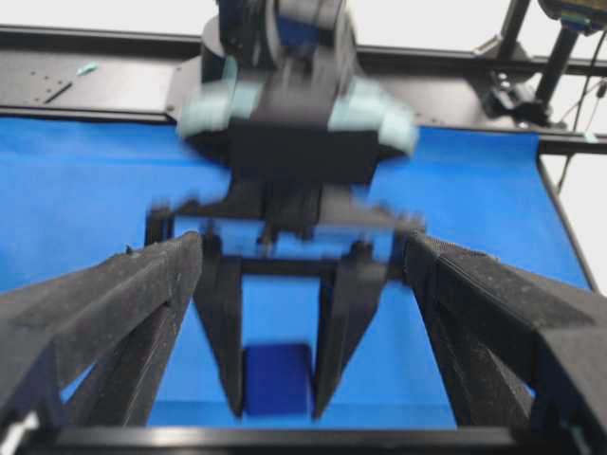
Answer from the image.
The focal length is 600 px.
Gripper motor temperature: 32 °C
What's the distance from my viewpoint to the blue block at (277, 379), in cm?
28 cm
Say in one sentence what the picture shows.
A black robotic gripper is positioned around a small blue block on a blue surface, with dark rails and equipment behind it.
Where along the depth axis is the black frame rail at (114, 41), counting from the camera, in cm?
75 cm
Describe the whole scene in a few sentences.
A dark gripper reaches down over a bright blue work surface, with a small blue block between its fingers. Blurry dark shapes flank the view on both sides. Behind the surface are metal and black rails, some dark equipment and a pale background.
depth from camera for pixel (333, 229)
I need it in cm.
26 cm
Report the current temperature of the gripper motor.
32 °C
